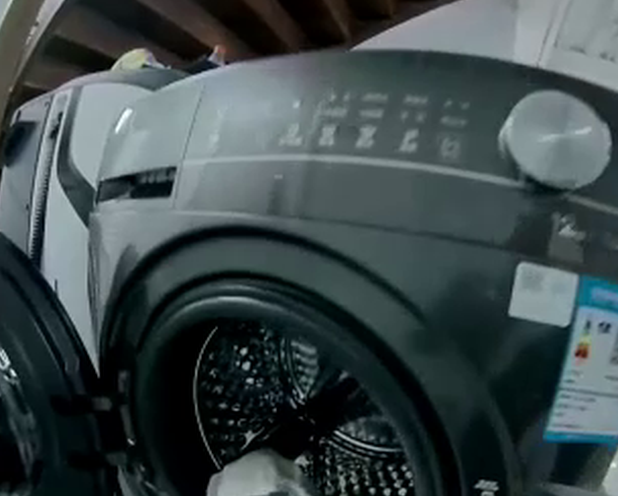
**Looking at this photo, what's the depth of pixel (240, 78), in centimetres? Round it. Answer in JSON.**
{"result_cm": 27}

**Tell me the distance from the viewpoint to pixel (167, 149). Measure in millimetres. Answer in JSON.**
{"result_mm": 309}

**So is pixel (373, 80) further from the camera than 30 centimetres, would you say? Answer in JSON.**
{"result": false}

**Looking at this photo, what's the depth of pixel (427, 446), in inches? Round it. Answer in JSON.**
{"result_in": 7}

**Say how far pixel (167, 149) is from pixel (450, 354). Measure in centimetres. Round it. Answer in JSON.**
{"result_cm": 31}

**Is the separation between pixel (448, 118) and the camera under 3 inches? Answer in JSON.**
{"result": false}

